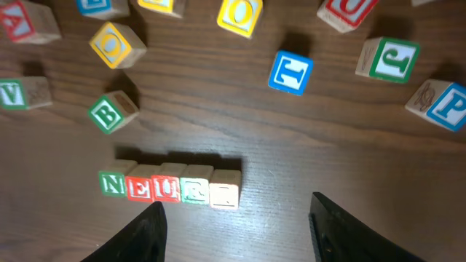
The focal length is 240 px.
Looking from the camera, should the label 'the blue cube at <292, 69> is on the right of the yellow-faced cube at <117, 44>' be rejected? No.
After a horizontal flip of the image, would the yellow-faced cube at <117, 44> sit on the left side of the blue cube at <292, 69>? No.
